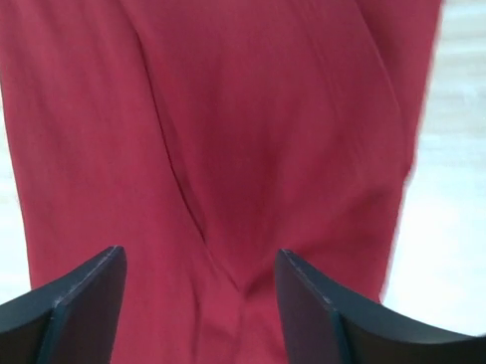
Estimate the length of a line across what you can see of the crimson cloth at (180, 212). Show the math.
True span ~ 22.1 cm
Edge pixels: (23, 212), (397, 212)
Span in the image = 397 - 23 = 374 px
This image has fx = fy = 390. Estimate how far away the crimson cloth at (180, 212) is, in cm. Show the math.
Distance = focal length * true span / span in the image = 390 * 22.1 / 374 = 23.0 cm
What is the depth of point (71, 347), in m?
0.094
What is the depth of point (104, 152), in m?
0.230
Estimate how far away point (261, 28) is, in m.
0.201
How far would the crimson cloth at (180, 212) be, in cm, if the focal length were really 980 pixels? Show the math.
Distance = focal length * true span / span in the image = 980 * 22.1 / 374 = 57.9 cm
